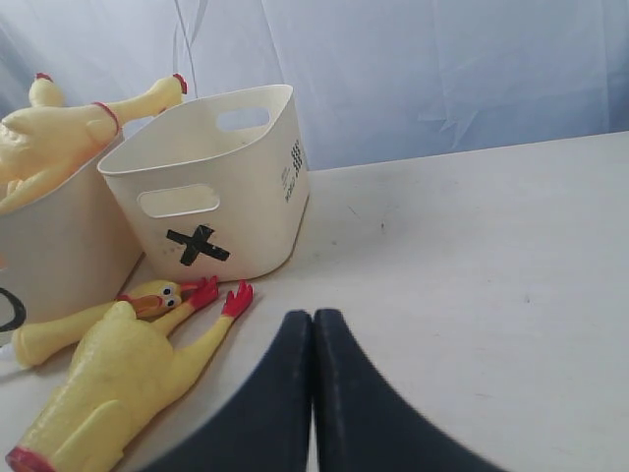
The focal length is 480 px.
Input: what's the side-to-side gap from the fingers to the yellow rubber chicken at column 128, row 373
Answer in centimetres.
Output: left 12.5 cm
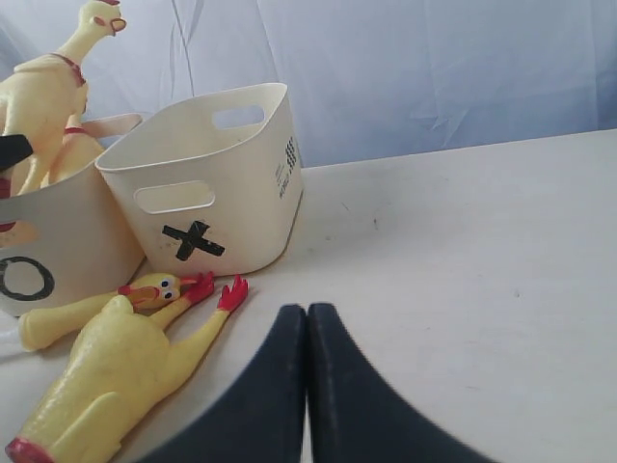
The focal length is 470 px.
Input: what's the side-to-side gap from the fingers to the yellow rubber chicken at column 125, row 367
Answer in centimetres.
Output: left 12.5 cm
